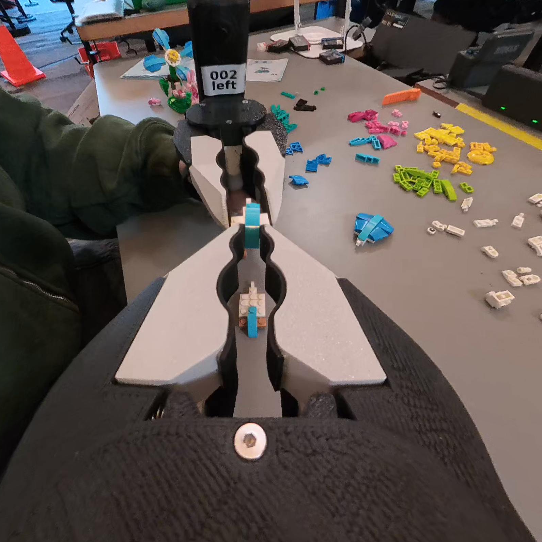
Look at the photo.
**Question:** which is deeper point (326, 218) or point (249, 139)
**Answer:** point (326, 218)

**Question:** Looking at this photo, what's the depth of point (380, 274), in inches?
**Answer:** 11

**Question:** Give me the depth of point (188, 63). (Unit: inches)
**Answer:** 19

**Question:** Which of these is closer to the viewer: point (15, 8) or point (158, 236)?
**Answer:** point (158, 236)

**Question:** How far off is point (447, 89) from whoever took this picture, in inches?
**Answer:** 20

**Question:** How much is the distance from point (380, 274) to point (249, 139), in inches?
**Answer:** 7

